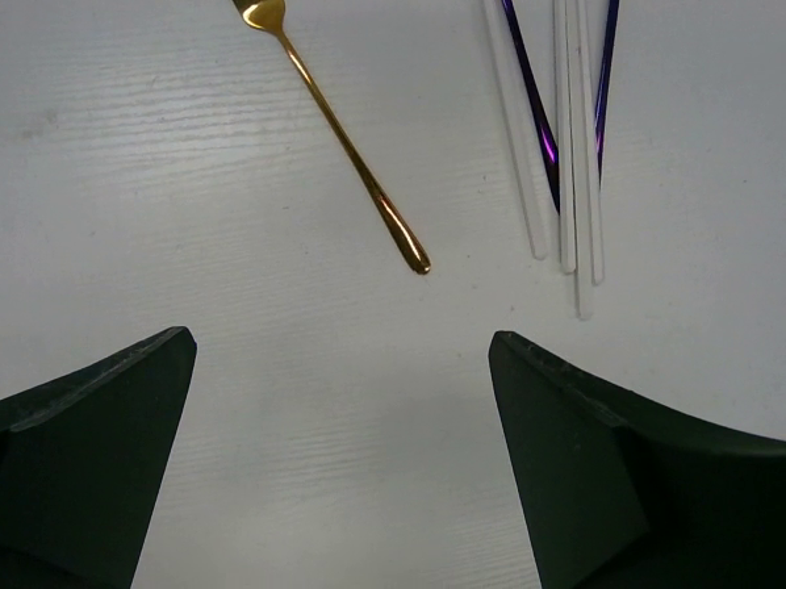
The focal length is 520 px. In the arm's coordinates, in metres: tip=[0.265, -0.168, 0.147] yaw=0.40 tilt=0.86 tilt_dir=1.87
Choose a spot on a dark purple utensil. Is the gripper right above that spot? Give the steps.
Dark purple utensil: pixel (542, 125)
Going straight down, the gripper lands at: (324, 306)
Offset right in the picture ≈ 0.119 m
Offset up in the picture ≈ 0.099 m
Picture right, in the arm's axes = (cos(yaw), sin(yaw)) = (cos(0.40), sin(0.40)) = (0.921, 0.389)
Picture up, in the arm's axes = (-sin(yaw), cos(yaw)) = (-0.389, 0.921)
Move = offset right × picture right + offset up × picture up = 0.119 × (0.921, 0.389) + 0.099 × (-0.389, 0.921) = (0.071, 0.137) m
Goal = tip + move = (0.265, -0.168) + (0.071, 0.137) = (0.336, -0.031) m
Distance to move = √(0.071² + 0.137²) = 0.154 m
Lined up (within 0.02 m)? 0.154 ≥ 0.02, so no
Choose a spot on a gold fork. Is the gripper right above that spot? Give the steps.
Gold fork: pixel (258, 0)
Going straight down, the gripper lands at: (324, 306)
Offset right in the picture ≈ -0.035 m
Offset up in the picture ≈ 0.160 m
Picture right, in the arm's axes = (cos(yaw), sin(yaw)) = (cos(0.40), sin(0.40)) = (0.921, 0.389)
Picture up, in the arm's axes = (-sin(yaw), cos(yaw)) = (-0.389, 0.921)
Move = offset right × picture right + offset up × picture up = -0.035 × (0.921, 0.389) + 0.160 × (-0.389, 0.921) = (-0.094, 0.134) m
Goal = tip + move = (0.265, -0.168) + (-0.094, 0.134) = (0.171, -0.034) m
Distance to move = √((-0.094)² + 0.134²) = 0.164 m
Lined up (within 0.02 m)? 0.164 ≥ 0.02, so no
